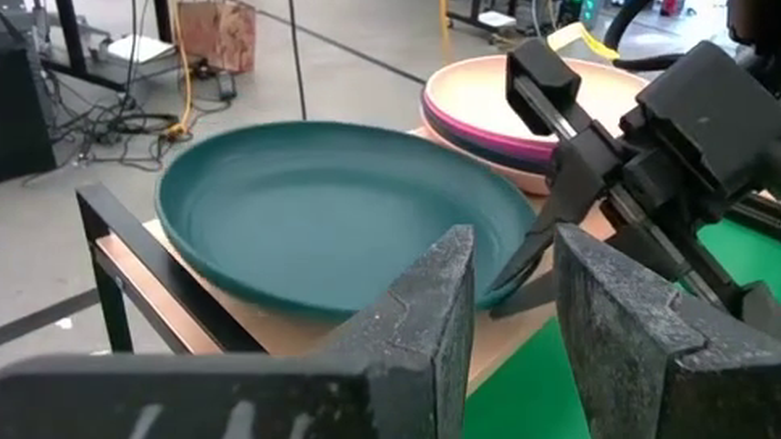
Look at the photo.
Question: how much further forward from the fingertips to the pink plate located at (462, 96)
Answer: Something like 0.349 m.

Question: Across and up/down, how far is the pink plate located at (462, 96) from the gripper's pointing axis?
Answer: Move the gripper 0.017 m to the left and 0.048 m down.

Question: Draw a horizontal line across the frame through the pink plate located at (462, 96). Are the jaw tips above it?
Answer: No.

